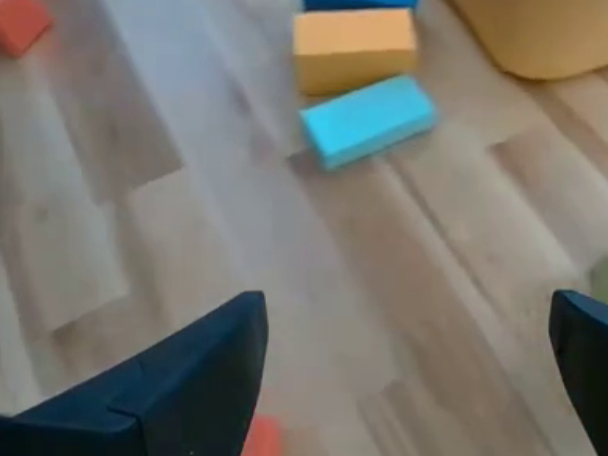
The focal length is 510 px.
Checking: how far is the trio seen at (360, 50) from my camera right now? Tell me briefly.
Approximately 24.5 centimeters.
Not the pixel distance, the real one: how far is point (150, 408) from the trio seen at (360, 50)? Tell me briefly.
My estimate is 21.5 centimeters.
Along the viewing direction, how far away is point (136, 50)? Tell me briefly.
Roughly 29.2 centimeters.
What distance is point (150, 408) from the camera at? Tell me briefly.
Depth: 6.5 centimeters.
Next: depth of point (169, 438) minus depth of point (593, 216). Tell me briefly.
Around -16.0 centimeters, I think.
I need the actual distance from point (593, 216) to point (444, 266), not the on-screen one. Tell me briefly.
It's about 7.9 centimeters.
